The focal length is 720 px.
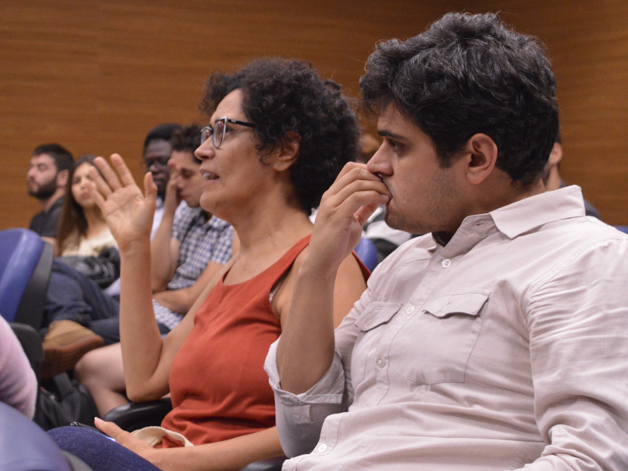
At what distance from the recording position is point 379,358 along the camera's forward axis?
3.90 ft

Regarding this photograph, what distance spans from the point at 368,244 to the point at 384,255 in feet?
2.56

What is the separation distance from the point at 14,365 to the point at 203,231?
273cm

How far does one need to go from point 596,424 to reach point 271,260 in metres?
0.92

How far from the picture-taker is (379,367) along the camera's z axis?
119 centimetres

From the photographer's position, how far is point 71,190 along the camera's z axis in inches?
178

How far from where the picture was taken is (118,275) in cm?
401

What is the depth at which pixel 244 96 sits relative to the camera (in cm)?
181

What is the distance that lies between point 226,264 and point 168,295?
41.2 inches

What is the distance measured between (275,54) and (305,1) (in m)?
0.56

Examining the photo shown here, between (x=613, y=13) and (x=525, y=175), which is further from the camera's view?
(x=613, y=13)

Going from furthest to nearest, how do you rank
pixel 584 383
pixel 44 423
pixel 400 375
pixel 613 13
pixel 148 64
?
1. pixel 148 64
2. pixel 613 13
3. pixel 44 423
4. pixel 400 375
5. pixel 584 383

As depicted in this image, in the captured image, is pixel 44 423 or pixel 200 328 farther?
pixel 44 423

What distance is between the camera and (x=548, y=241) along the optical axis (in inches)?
43.4

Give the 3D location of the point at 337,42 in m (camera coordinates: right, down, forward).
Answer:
(0.21, -1.74, 6.55)

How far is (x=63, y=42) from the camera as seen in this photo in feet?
19.5

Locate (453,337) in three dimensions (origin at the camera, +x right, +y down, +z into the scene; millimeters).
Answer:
(209, 153, 1091)

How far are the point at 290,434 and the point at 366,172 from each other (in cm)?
49

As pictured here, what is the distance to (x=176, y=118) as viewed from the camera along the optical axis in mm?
6184

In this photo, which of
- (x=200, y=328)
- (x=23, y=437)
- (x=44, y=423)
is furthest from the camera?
(x=44, y=423)

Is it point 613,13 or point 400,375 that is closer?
point 400,375

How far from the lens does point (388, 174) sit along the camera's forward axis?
1.29 meters

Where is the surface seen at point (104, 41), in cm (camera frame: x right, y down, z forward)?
(-175, -162, 599)
